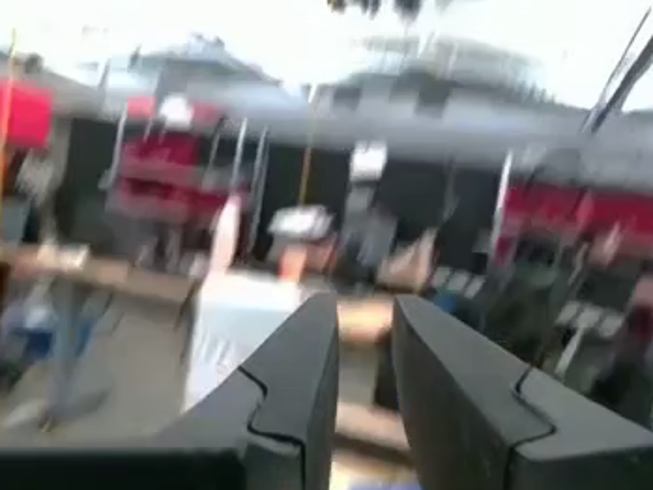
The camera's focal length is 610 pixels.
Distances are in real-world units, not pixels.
distance from pixel (10, 158) to pixel (77, 66) is roughly 2.14 m
Straight-line distance, pixel (32, 403) to pixel (637, 2): 3.98 m.
From the viewpoint of this photo, pixel (418, 317) is 0.09 m away.
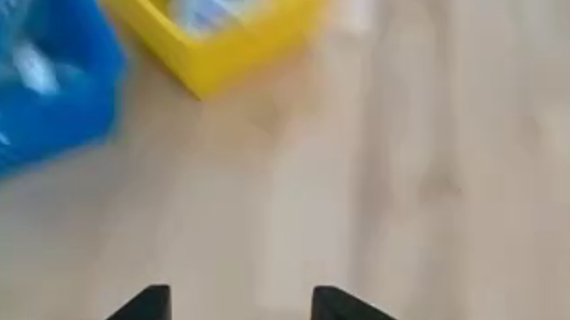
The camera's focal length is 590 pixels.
distance from pixel (266, 67) to pixel (143, 26) is roughly 0.08 m
Straight-line distance, pixel (491, 136) to pixel (415, 268): 0.09 m.
From the viewpoint of this photo, pixel (243, 232) is 0.29 m away.
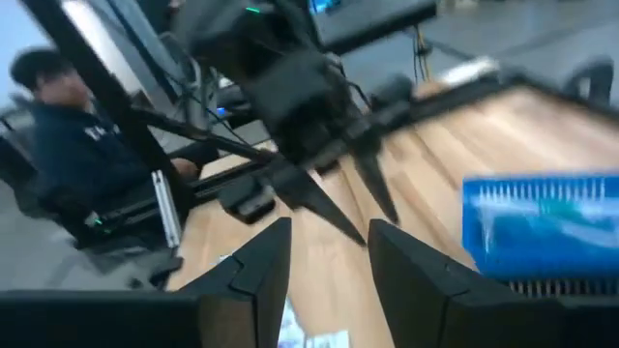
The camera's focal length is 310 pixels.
distance from pixel (327, 163) to pixel (248, 195) is roughly 0.07 m
Straight-line distance, pixel (264, 296) to pixel (118, 59): 4.49 m.
From the viewpoint of this photo, pixel (327, 163) is 0.27 m away.
